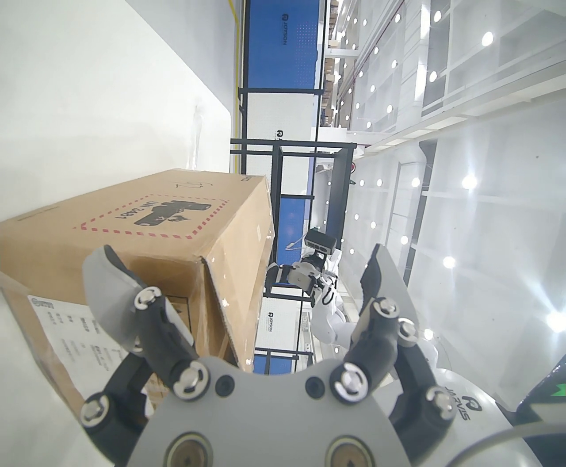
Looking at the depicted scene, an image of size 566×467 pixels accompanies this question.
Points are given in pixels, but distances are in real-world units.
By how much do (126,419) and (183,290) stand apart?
60mm

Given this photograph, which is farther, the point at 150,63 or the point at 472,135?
the point at 472,135

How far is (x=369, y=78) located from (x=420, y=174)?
8.891 ft

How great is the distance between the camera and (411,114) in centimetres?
396.5

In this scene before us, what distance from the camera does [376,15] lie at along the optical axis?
3.977 metres

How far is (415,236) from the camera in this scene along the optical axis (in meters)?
4.656

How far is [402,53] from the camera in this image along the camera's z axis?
13.015ft

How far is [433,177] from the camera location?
13.625ft

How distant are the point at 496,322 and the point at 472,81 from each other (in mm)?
3796

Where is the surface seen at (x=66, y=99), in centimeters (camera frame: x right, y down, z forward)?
(-18.2, -12.3, 17.2)

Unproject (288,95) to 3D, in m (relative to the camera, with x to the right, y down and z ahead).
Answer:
(0.244, -1.869, 2.749)

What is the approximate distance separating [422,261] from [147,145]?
5450 mm

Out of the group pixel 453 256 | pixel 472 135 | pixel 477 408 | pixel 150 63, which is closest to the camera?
pixel 150 63

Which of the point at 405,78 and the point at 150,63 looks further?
the point at 405,78

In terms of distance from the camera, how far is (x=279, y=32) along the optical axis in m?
2.601

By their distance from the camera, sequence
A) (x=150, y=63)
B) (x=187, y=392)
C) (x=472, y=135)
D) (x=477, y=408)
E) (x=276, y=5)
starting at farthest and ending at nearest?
(x=472, y=135) → (x=276, y=5) → (x=477, y=408) → (x=150, y=63) → (x=187, y=392)

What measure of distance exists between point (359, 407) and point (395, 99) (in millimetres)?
5918

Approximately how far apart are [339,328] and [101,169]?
60.5 centimetres

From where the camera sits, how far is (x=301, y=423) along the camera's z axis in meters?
0.050

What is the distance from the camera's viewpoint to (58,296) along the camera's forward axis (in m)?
0.128

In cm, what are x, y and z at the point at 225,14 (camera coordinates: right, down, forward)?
(-47.7, -236.8, 210.1)

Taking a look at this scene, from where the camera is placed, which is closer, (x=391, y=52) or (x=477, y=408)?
(x=477, y=408)

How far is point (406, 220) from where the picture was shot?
4763 mm
